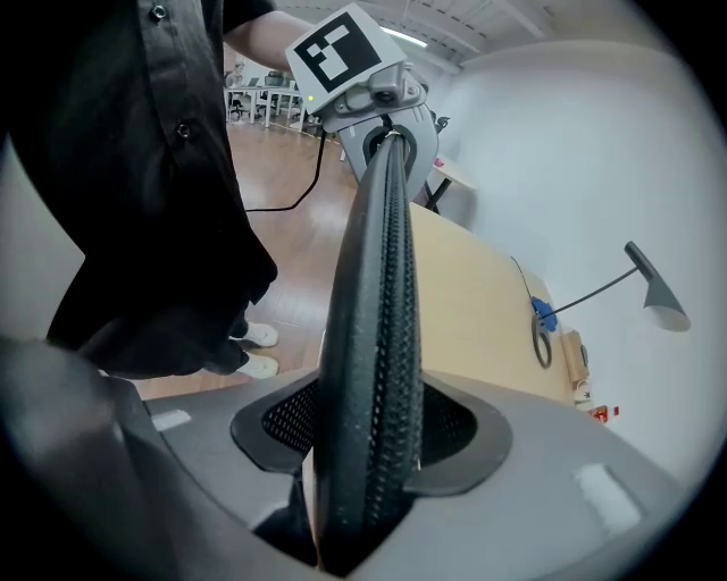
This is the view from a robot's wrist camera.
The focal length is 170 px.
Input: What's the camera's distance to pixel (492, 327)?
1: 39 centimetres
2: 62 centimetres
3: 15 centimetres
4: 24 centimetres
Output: 1
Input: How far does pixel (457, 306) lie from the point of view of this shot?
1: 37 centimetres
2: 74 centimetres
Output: 1
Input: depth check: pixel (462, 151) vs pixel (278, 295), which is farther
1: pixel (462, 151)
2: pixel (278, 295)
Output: 1
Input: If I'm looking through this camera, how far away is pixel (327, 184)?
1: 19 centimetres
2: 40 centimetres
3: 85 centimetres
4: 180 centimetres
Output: 4
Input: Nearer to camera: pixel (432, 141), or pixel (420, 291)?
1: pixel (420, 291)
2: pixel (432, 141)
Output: 2
